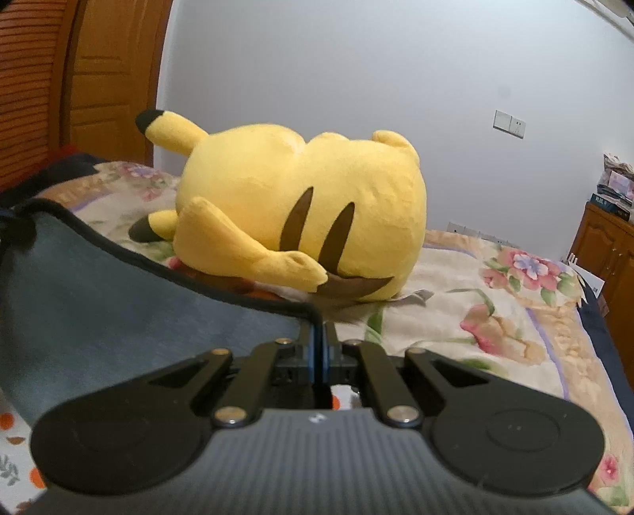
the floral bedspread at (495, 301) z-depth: 46.9 centimeters
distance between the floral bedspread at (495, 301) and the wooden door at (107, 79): 184.7 centimeters
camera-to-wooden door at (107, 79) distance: 101.7 centimeters
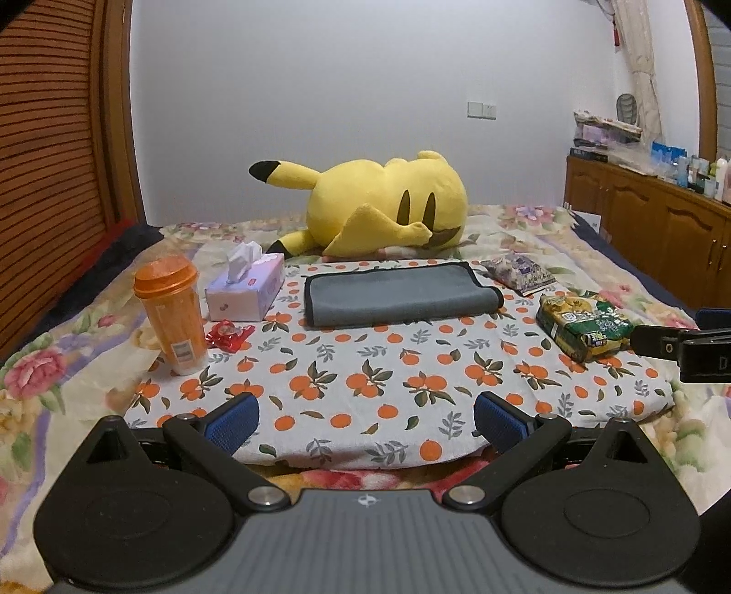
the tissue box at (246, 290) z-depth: 47.3 centimeters
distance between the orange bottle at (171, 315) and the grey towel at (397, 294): 33.2 centimeters
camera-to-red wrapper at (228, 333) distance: 44.4 centimeters
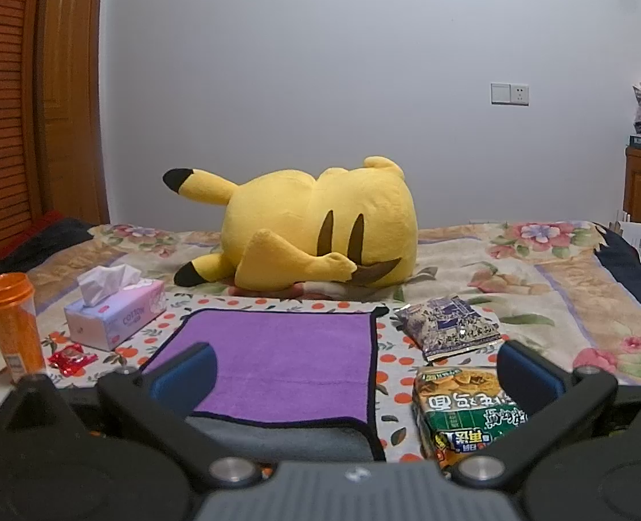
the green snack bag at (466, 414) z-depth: 34.9 centimeters
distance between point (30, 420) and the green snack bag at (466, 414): 35.4 centimeters
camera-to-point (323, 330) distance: 60.3 centimeters
